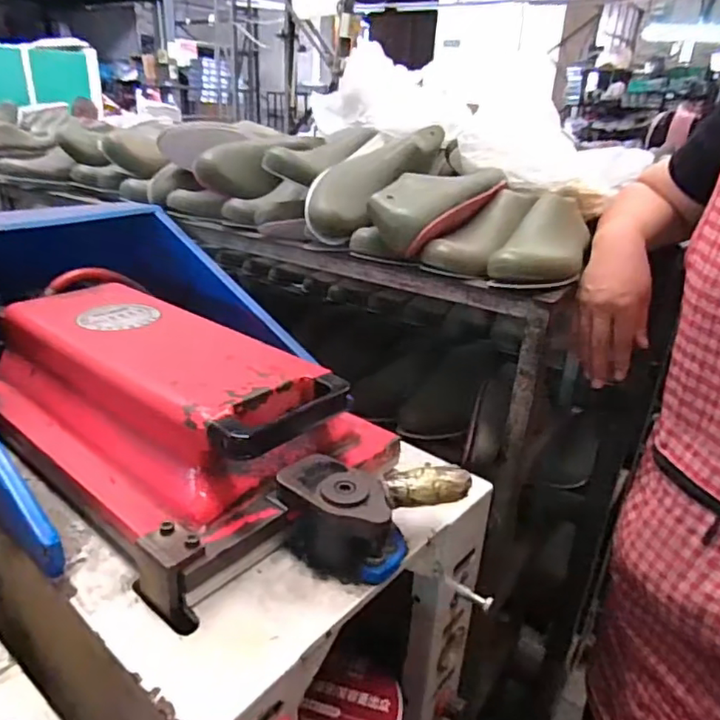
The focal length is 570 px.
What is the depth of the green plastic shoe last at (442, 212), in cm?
75.3
